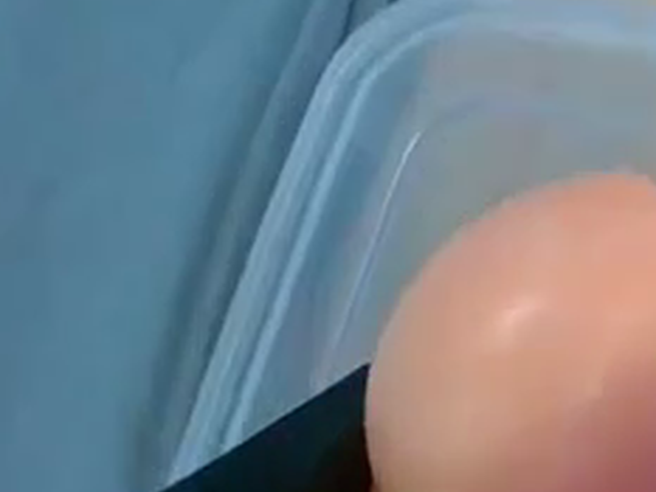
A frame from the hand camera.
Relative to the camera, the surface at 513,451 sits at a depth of 2.8 in.
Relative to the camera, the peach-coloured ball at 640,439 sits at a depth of 2.7 in.
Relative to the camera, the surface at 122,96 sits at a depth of 9.8 in.
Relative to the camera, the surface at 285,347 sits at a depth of 5.6 in.
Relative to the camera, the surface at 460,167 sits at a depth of 9.0 in.
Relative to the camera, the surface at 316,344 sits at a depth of 5.8 in.
